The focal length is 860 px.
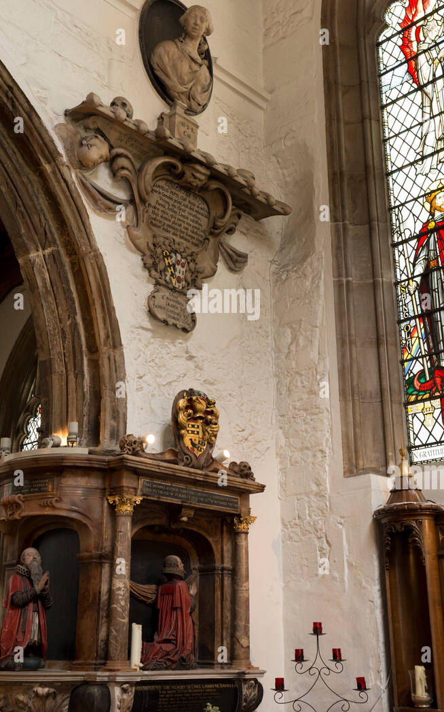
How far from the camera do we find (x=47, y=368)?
262 inches

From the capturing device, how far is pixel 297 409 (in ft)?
26.7

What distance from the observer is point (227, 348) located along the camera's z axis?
800 cm

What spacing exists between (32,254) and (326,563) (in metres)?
3.61

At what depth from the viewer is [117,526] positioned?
6136 mm

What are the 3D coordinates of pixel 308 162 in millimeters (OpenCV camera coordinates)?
(887, -1983, 8732)

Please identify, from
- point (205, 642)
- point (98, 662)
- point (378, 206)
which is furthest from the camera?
point (378, 206)

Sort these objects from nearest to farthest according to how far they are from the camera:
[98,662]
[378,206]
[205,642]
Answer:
[98,662] → [205,642] → [378,206]

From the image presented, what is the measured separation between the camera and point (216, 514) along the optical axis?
7091mm

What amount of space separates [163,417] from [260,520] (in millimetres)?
1501

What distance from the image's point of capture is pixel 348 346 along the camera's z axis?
7.89 m

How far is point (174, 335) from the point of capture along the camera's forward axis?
7409 millimetres

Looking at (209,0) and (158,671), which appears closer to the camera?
(158,671)

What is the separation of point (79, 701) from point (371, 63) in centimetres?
670

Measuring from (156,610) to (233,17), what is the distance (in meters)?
6.33

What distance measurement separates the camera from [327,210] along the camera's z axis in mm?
8417

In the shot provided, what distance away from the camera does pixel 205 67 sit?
27.7ft

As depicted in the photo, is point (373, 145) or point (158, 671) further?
point (373, 145)

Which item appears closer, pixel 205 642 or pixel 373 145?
pixel 205 642

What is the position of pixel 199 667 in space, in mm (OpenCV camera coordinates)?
(-171, 2421, 6725)

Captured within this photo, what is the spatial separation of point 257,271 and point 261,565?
2869mm

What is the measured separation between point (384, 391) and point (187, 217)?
2382 mm

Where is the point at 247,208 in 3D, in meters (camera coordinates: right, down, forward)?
(0.25, -1.46, 8.39)
